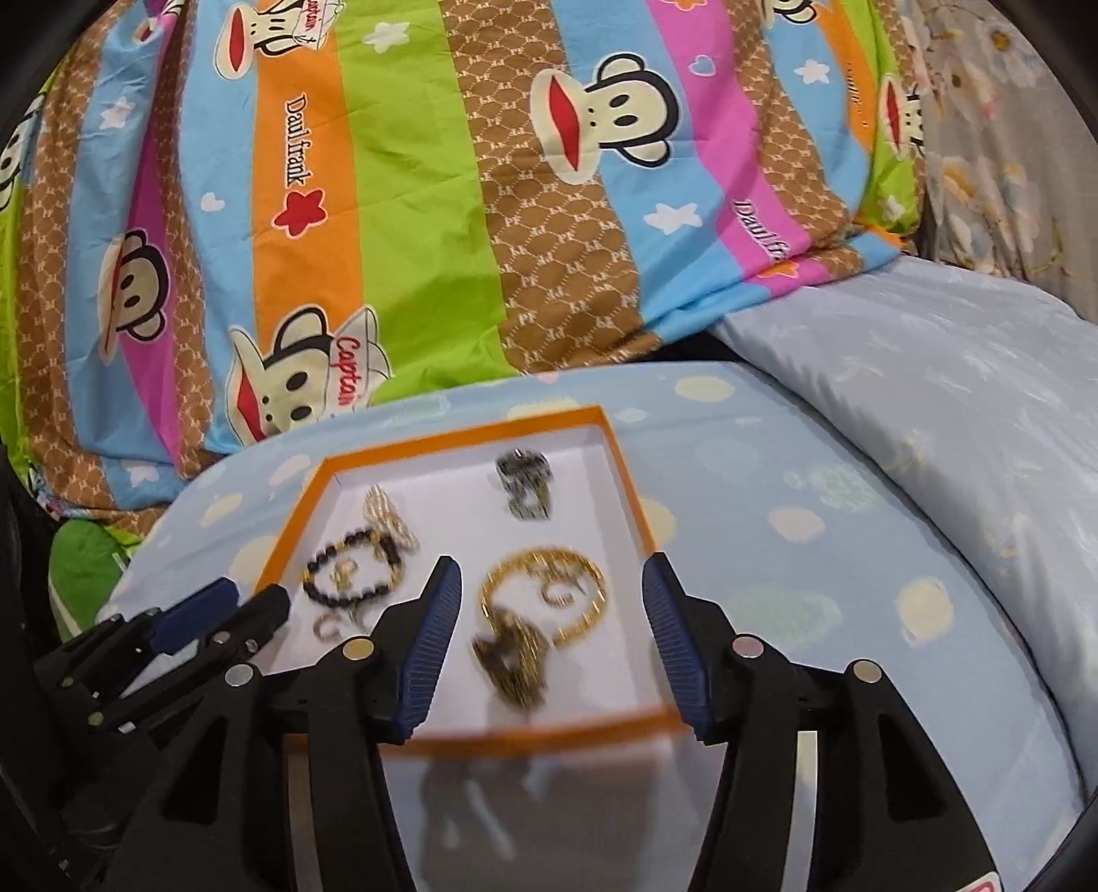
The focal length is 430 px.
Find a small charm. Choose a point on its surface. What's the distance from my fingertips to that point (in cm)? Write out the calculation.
Where the fingertips would meet: at (555, 579), depth ≈ 12.9 cm
Small charm: at (523, 472), depth ≈ 26.1 cm
Forward = object depth - fingertip depth = 26.1 - 12.9 = 13.2 cm
Right of the fingertips ≈ -1.8 cm
Down from the fingertips ≈ -3.0 cm
Straight-line distance = sqrt(forward^2 + right^2 + down^2) = sqrt(13.2^2 + (-1.8)^2 + (-3.0)^2) = 13.7 cm
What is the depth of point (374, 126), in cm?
36.4
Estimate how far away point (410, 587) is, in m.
0.21
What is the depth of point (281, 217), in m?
0.36
